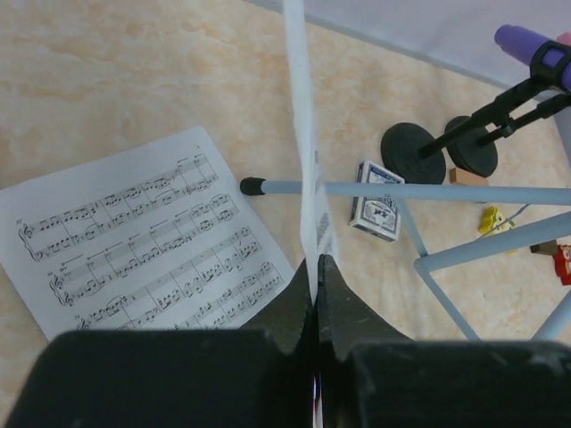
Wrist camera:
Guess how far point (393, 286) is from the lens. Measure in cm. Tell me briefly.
The distance between the lens and point (393, 286) is 46.6 cm.
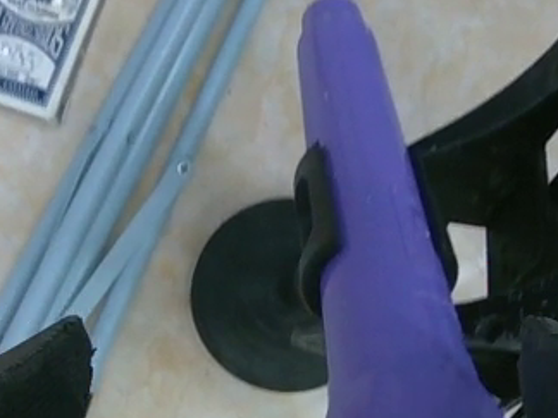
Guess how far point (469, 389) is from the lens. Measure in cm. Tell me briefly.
The distance between the lens and point (469, 389) is 15.1 cm.
